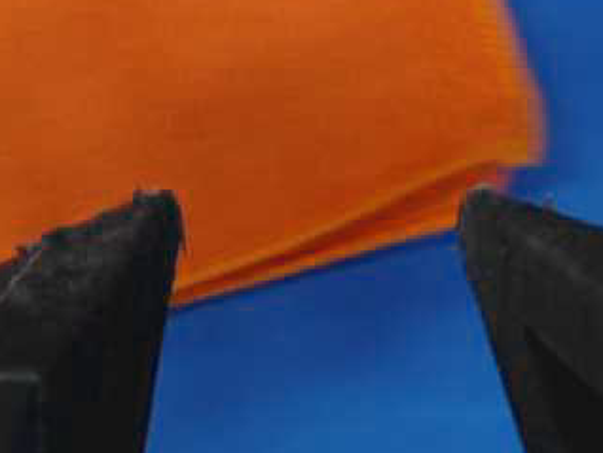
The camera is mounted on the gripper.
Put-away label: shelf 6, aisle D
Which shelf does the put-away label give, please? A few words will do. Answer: Shelf 6
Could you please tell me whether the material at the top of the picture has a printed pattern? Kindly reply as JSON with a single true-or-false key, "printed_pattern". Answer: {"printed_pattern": false}
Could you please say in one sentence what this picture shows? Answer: A folded orange cloth lies on a blue surface, with two dark gripper fingers reaching in from the lower left and right.
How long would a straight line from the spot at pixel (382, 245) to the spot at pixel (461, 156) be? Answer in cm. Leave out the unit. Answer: 3.0
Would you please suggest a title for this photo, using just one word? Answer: Cloth
